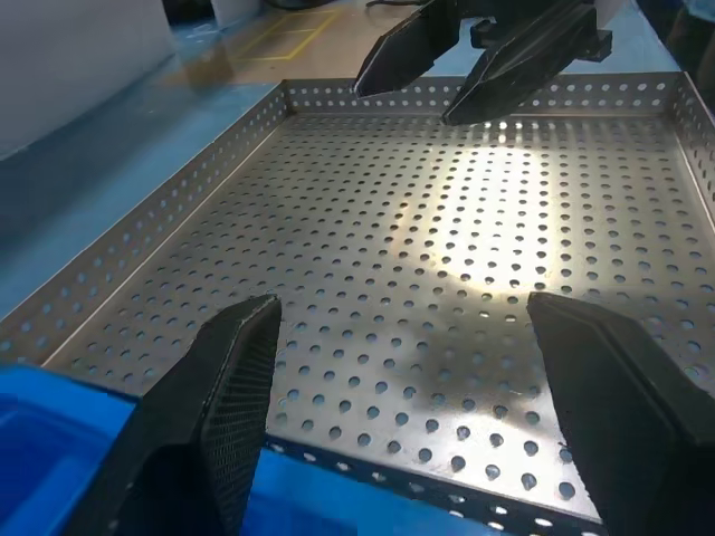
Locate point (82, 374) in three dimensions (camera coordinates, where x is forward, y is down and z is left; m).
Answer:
(0.263, 0.062, 0.168)

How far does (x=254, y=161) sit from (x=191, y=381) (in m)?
0.40

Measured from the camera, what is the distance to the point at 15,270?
355 mm

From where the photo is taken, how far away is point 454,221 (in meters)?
0.32

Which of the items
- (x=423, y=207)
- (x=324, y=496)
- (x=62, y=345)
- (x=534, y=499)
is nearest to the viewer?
(x=324, y=496)

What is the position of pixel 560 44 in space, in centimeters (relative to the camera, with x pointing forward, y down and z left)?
(16.8, -8.9, -7.8)

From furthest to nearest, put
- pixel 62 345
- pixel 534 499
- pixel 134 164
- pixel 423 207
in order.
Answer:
pixel 134 164 → pixel 423 207 → pixel 62 345 → pixel 534 499

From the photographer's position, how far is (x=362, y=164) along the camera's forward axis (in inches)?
15.88

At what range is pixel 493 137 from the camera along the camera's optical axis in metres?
0.41

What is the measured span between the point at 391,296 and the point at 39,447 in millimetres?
192

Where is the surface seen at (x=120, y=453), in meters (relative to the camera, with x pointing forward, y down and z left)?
(0.058, 0.024, 0.032)

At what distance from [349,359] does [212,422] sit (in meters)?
0.18

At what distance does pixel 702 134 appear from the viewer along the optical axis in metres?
0.33

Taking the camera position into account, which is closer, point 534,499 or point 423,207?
point 534,499

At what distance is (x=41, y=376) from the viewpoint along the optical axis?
0.19m

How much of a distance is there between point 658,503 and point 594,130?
400 mm

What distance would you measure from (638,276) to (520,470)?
14.4 cm

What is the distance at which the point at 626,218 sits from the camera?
29.6 cm

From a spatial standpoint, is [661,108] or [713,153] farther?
[661,108]

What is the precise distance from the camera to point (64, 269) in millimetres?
279

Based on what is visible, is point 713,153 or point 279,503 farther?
point 713,153

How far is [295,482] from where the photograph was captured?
0.450 ft

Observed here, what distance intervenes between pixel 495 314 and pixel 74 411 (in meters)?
0.21
